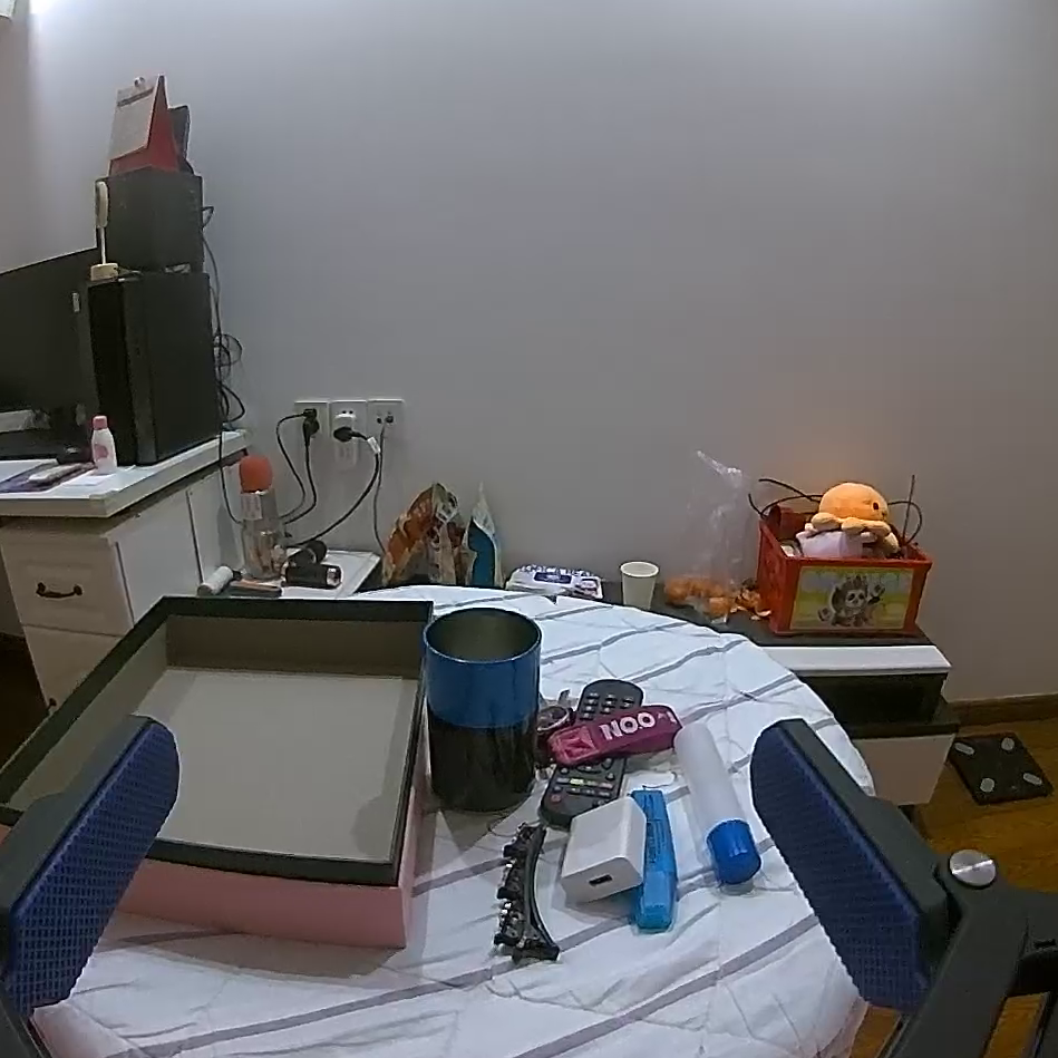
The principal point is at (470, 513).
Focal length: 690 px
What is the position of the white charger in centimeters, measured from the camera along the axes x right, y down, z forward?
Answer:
[7.3, 15.9, 31.1]
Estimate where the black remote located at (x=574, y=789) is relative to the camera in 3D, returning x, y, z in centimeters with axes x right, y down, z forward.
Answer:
[6.9, 15.4, 38.5]
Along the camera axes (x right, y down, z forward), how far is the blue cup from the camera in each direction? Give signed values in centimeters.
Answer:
[0.2, 8.1, 35.6]
